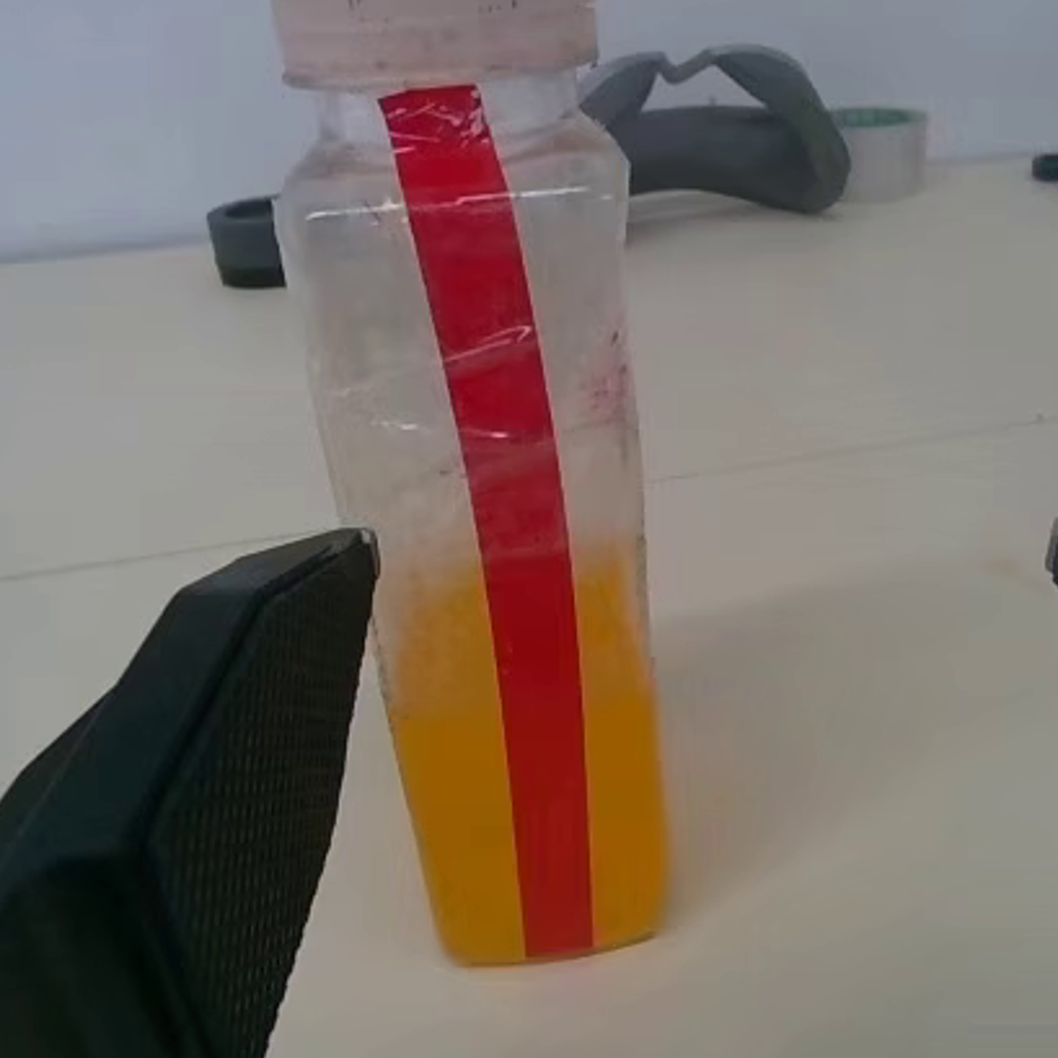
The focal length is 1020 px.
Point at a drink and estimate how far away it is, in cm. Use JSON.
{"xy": [453, 754], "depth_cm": 14.6}
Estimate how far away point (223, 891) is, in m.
0.066
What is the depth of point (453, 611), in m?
0.136
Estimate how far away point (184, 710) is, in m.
0.065
